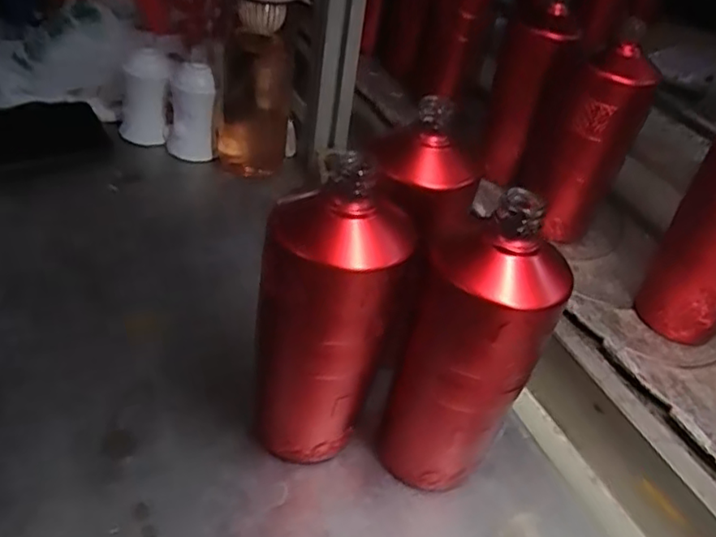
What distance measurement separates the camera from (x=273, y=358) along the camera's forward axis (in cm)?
41.0

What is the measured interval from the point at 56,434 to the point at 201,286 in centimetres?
18.9

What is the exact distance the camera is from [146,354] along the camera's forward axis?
1.619 feet

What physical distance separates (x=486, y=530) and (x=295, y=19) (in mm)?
569

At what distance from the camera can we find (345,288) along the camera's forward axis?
33.4 cm

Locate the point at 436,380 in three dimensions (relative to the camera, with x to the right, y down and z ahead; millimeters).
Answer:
(46, 65, 366)

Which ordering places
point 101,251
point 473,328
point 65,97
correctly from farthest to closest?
point 65,97 → point 101,251 → point 473,328

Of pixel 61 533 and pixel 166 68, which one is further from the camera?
pixel 166 68

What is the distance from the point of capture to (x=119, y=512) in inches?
15.05

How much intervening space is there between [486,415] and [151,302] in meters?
0.314

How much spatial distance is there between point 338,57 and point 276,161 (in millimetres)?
172

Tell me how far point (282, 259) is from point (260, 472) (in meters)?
0.159

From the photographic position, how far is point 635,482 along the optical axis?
0.467 metres

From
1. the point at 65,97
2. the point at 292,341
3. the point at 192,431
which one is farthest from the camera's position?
the point at 65,97

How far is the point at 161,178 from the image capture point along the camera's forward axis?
72.1cm

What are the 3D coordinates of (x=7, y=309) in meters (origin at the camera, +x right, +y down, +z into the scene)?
(-0.283, 0.033, 0.503)

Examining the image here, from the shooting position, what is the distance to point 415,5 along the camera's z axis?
3.098ft

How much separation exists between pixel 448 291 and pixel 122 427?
9.96 inches

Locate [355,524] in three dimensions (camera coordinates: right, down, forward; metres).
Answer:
(-0.001, 0.168, 0.409)

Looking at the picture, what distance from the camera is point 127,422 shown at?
439mm

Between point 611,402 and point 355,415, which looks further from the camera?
point 611,402

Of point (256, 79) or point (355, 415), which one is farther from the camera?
point (256, 79)

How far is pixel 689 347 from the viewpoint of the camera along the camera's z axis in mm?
574
